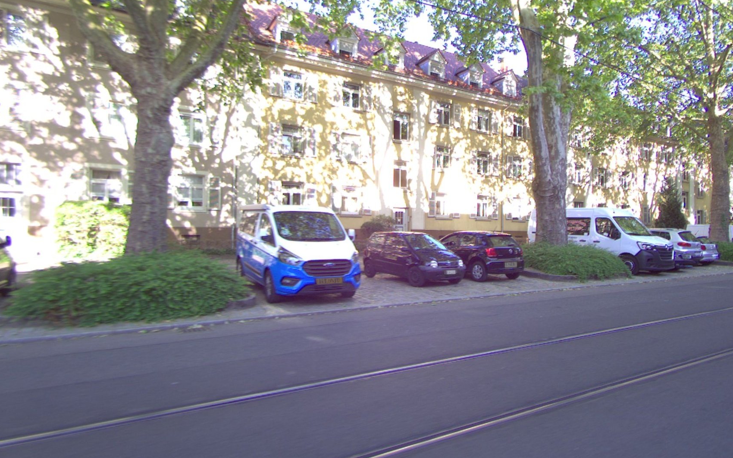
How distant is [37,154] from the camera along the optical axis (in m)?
17.6

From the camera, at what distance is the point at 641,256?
14.4 m

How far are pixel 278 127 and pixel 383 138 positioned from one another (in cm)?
636

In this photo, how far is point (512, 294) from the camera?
10.2 metres

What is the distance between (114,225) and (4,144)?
18.1 ft

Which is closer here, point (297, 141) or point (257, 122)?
point (257, 122)

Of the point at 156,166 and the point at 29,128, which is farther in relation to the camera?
the point at 29,128

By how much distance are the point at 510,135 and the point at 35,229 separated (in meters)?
27.9

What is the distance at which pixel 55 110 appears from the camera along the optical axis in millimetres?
17898

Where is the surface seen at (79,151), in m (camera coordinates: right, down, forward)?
(-11.97, -3.15, 18.28)

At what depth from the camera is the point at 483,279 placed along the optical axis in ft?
40.3

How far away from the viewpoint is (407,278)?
457 inches

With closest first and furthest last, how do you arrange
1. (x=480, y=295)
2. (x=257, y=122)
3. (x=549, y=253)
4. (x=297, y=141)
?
(x=480, y=295)
(x=549, y=253)
(x=257, y=122)
(x=297, y=141)

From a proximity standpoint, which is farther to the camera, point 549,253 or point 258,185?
point 258,185

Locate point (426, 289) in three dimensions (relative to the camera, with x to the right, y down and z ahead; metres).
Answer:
(1.48, 1.44, 10.43)

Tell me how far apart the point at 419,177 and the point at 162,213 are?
1916cm

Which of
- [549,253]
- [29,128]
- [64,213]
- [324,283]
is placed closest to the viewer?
[324,283]

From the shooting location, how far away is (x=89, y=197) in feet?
54.3

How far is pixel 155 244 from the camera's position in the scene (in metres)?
9.06

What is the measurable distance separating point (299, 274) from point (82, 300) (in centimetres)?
353

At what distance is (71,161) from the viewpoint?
18120 millimetres

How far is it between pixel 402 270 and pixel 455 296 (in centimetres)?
236

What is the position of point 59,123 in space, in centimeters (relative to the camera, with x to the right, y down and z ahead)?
(-1257, -417, 1793)
